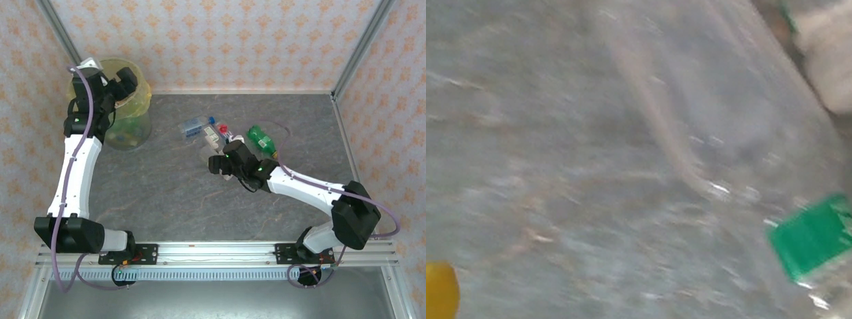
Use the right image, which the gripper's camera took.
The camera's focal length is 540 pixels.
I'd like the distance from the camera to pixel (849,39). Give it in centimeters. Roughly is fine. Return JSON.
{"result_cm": 18}

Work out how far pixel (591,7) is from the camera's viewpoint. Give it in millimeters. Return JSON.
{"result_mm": 280}

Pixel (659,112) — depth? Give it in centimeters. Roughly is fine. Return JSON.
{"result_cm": 19}

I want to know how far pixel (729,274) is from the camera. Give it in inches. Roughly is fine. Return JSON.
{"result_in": 9}

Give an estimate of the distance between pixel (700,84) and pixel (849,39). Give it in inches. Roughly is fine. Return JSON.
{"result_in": 2}

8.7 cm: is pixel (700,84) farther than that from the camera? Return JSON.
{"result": true}

